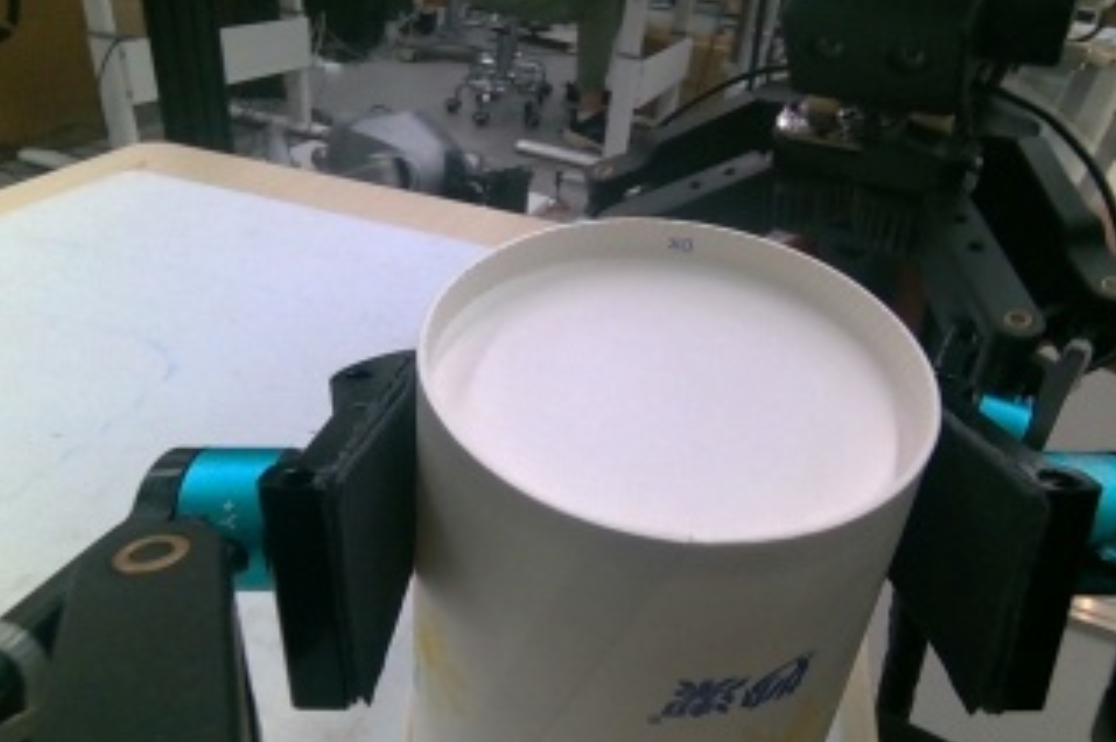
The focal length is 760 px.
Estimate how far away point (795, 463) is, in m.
0.081
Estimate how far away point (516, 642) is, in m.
0.081
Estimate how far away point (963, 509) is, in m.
0.085
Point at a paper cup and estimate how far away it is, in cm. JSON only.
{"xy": [680, 400], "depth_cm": 8.7}
